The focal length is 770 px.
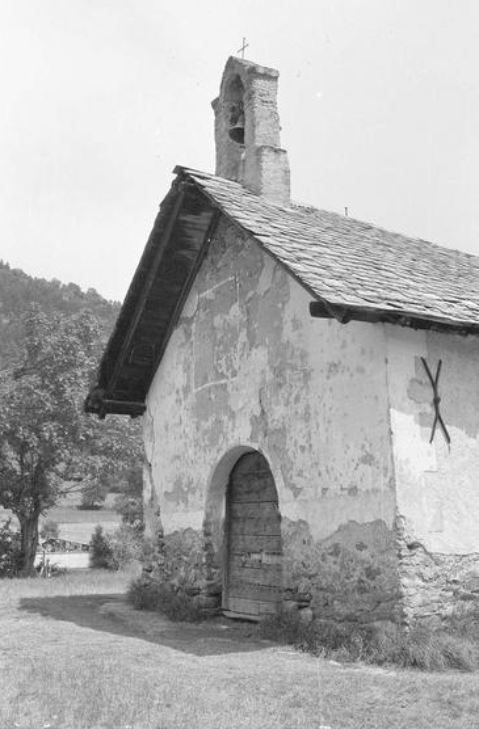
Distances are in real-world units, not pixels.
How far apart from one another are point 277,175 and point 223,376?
312cm

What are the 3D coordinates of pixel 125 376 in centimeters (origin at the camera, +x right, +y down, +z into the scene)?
(-184, 20, 1235)

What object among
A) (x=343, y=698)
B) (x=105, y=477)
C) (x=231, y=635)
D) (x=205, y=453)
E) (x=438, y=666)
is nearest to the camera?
(x=343, y=698)

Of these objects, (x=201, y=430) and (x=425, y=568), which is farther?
(x=201, y=430)

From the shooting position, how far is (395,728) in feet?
15.7

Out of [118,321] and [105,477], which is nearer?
[118,321]

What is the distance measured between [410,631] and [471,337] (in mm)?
3098

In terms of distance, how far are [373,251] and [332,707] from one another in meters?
5.92

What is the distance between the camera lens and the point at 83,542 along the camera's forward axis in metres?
41.9

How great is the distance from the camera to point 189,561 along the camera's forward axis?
413 inches

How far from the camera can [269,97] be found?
11245 mm

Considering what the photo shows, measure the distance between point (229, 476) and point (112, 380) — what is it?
10.1ft

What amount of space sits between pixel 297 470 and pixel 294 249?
94.6 inches

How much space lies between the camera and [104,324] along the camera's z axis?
26.6m

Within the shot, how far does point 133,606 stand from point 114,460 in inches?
443

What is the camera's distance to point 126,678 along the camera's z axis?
5911mm

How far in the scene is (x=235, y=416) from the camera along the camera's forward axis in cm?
970

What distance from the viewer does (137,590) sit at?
36.9 feet

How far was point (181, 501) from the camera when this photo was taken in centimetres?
1081

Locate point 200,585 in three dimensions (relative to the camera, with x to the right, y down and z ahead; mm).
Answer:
(-521, 2926, 10163)

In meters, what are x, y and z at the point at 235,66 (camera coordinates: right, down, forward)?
(-0.06, -4.47, 11.42)

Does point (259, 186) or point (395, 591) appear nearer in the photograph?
point (395, 591)

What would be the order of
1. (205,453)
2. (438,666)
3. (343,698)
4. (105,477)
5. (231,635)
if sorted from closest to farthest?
(343,698) → (438,666) → (231,635) → (205,453) → (105,477)
